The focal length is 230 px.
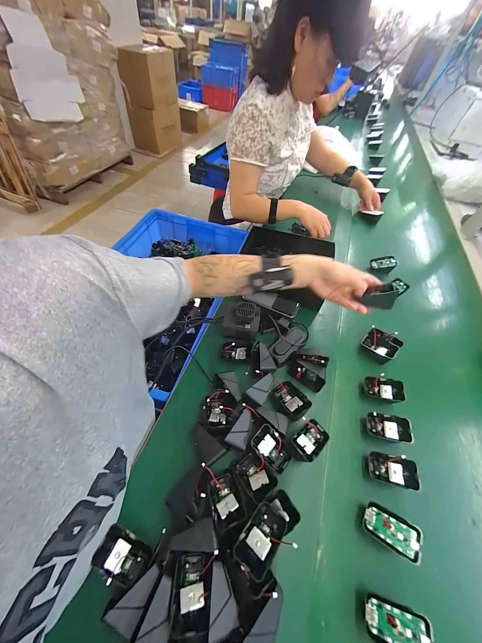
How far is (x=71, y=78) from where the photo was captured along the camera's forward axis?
5.734ft

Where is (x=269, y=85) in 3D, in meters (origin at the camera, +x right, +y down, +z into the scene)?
(0.081, -0.677, 0.661)

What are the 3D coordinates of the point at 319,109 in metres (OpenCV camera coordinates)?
(0.644, -1.748, 1.904)

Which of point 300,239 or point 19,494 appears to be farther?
point 300,239

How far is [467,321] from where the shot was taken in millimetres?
1190

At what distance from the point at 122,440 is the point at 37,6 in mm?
2890

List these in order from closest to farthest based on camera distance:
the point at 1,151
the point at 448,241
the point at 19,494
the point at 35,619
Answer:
the point at 19,494, the point at 35,619, the point at 448,241, the point at 1,151

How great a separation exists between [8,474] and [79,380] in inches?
2.74

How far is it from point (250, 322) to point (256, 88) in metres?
0.686

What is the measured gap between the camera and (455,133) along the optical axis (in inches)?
56.45

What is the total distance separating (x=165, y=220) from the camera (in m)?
0.880

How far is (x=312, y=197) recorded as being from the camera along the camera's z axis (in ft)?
3.386

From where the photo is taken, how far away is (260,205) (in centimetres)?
72.2

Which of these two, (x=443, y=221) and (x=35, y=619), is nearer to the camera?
(x=35, y=619)

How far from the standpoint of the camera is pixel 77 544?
0.213m

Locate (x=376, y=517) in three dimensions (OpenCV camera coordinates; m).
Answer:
(0.201, 0.291, 0.343)

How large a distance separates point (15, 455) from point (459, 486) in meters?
0.610

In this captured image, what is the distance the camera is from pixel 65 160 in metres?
1.958

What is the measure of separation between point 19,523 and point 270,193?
0.963 meters

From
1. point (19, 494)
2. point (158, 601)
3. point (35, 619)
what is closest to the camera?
point (19, 494)

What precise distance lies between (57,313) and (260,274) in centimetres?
27.2

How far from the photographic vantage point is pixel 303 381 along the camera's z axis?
1.549 ft

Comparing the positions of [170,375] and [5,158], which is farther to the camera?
[5,158]
